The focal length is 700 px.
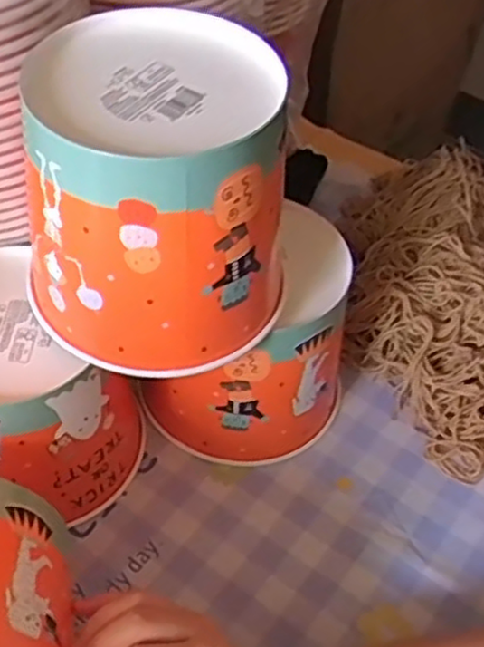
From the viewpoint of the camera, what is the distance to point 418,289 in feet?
1.904

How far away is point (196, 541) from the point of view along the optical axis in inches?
18.95

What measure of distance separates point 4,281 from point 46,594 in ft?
0.696

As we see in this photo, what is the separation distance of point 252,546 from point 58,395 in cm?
18.3

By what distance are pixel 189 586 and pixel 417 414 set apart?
0.229 meters

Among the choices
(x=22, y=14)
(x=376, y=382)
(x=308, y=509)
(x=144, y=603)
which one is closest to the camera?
(x=144, y=603)

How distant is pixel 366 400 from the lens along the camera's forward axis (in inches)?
22.76

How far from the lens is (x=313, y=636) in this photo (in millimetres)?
447

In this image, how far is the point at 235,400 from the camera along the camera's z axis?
0.481 meters

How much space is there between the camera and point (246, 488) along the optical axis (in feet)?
1.690

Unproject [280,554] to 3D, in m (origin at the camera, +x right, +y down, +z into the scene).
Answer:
(0.028, 0.162, 0.480)

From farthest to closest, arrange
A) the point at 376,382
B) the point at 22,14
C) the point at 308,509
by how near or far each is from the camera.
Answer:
the point at 376,382 → the point at 308,509 → the point at 22,14

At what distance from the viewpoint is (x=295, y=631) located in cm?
44.8

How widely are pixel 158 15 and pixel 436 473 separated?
0.367 meters

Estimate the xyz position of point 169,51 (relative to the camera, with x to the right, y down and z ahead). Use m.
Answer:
(-0.039, -0.140, 0.388)

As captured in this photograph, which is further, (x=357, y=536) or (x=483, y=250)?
(x=483, y=250)

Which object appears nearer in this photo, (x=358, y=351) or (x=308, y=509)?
(x=308, y=509)

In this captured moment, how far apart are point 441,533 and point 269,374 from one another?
6.99 inches

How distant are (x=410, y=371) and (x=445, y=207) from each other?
0.172 meters

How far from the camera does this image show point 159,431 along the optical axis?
0.538 metres

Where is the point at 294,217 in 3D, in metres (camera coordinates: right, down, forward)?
(0.036, -0.072, 0.513)

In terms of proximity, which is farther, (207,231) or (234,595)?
(234,595)

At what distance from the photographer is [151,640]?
319 millimetres
